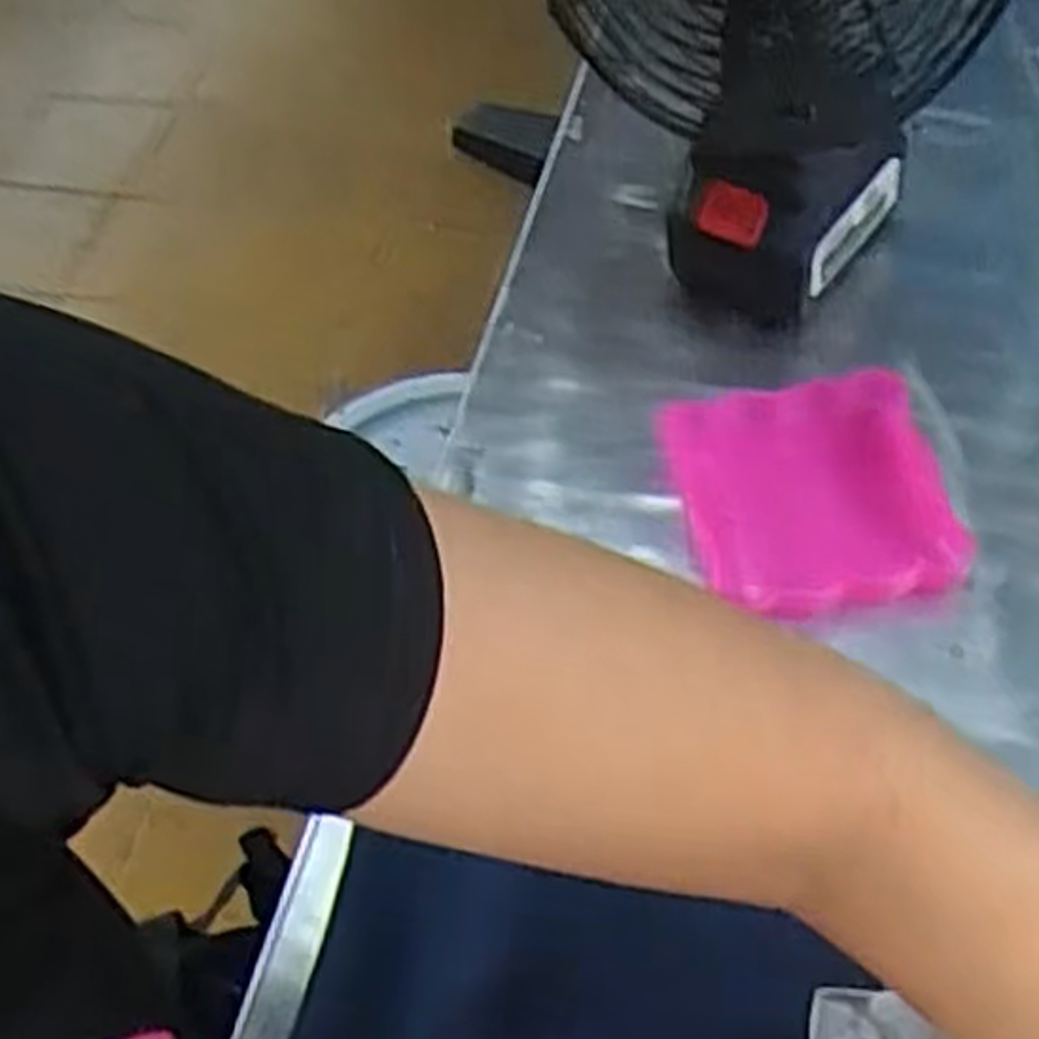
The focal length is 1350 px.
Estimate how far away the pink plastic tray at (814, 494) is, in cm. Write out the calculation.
Opposite edges: (685, 522), (942, 473)
Physical span ≈ 11.0 cm
Apparent span = √((942 - 685)² + (522 - 473)²) = 262 px
Distance = focal length × physical span / apparent span = 1350 × 11.0 / 262 = 56.7 cm
